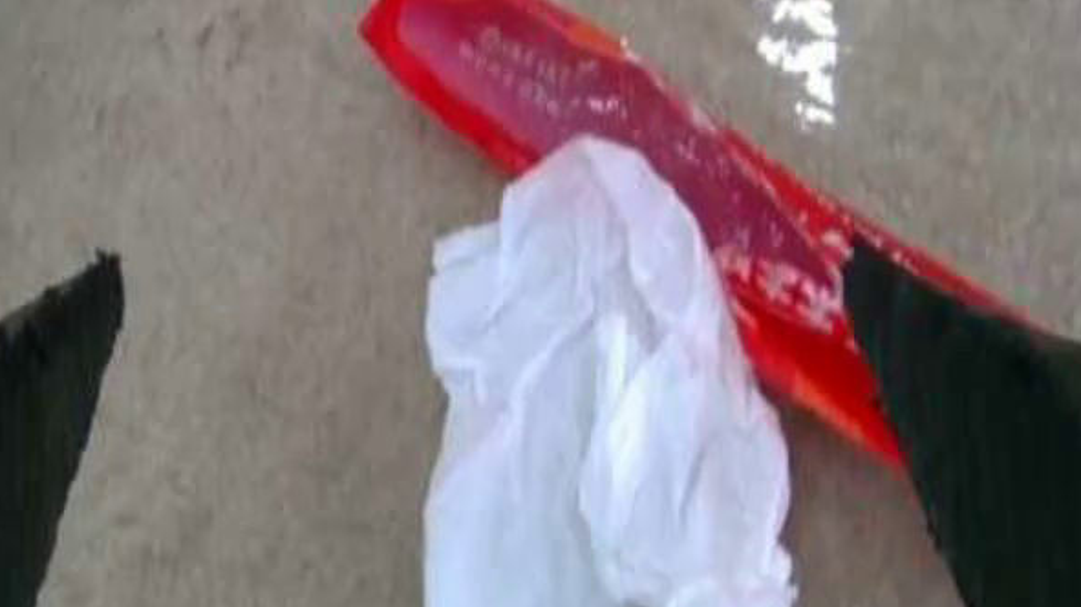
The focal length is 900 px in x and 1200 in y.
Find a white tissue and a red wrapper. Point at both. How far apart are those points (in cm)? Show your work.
White tissue: at (599, 476), depth: about 19.5 cm
Red wrapper: at (708, 181), depth: about 20.8 cm
Offset across the image: about 5.7 cm
Depth offset = 20.8 - 19.5 = 1.3 cm
Straight-line distance = sqrt(offset across the image^2 + depth offset^2) = sqrt(5.7^2 + 1.3^2) = 5.8 cm
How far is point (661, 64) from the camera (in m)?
0.238
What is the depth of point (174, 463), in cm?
24.8
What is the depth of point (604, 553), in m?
0.190
